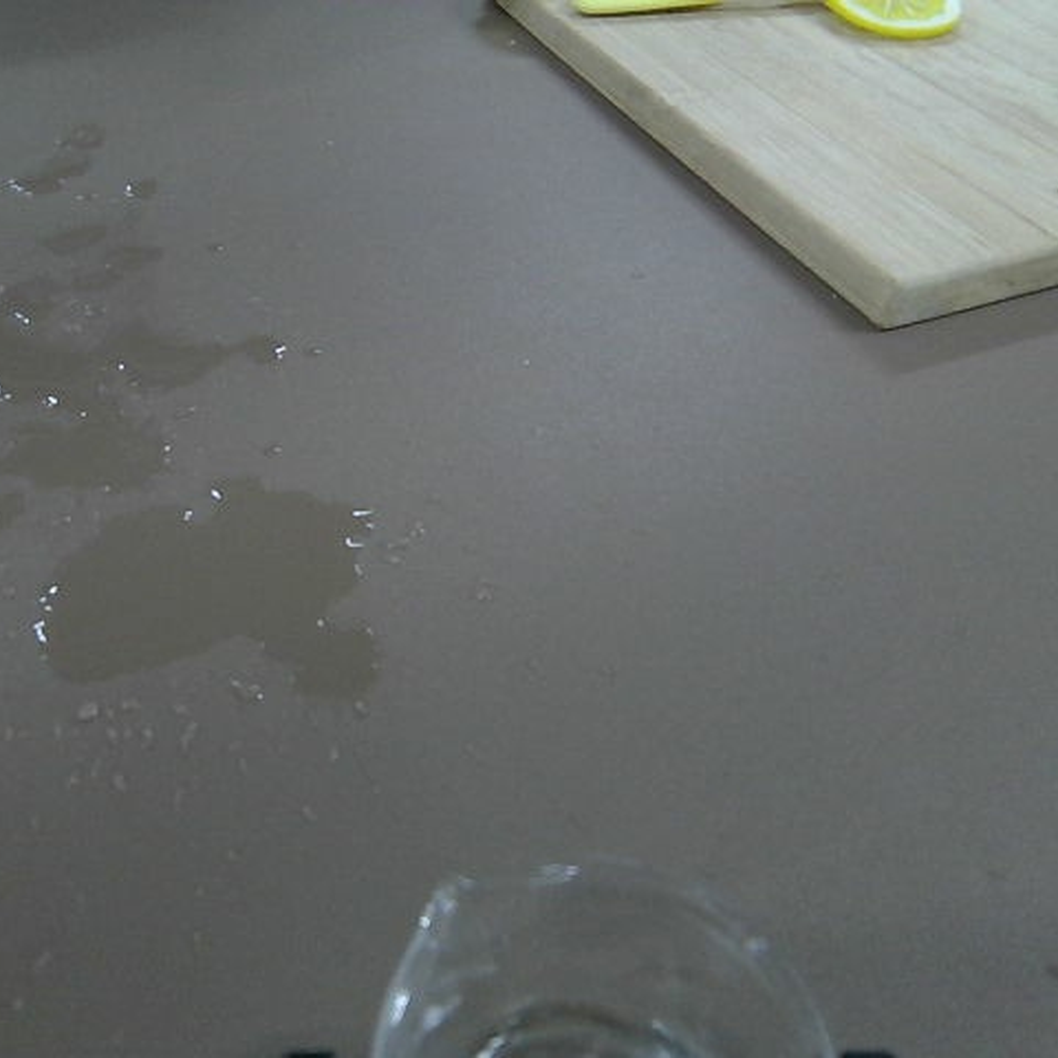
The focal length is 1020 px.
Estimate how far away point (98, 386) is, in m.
0.29
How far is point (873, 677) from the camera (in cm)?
22.3
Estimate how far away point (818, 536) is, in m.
0.25
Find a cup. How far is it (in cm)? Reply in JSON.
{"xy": [594, 959], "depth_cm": 17.7}
